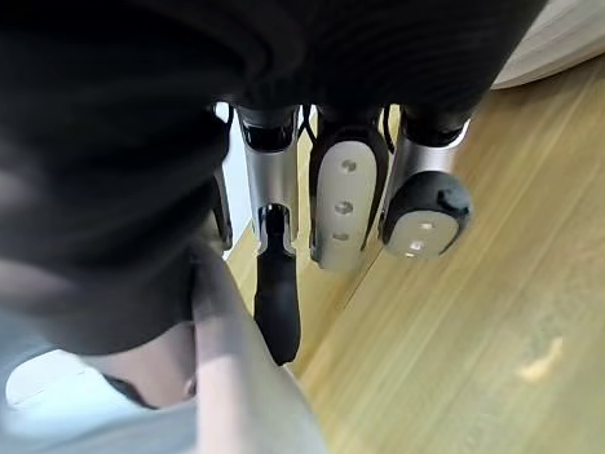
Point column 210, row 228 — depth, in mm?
The depth of point column 210, row 228 is 87 millimeters.
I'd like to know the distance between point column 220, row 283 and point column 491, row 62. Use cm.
Measured in 3D, the distance from point column 220, row 283 to point column 491, row 62 is 7 centimeters.
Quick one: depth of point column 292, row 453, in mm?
Point column 292, row 453 has a depth from the camera of 70 millimeters.
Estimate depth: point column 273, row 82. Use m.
Measured from the camera, point column 273, row 82 is 0.07 meters away.
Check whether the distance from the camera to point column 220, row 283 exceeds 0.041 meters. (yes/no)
yes
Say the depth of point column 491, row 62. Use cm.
Seen from the camera, point column 491, row 62 lies at a depth of 7 centimeters.
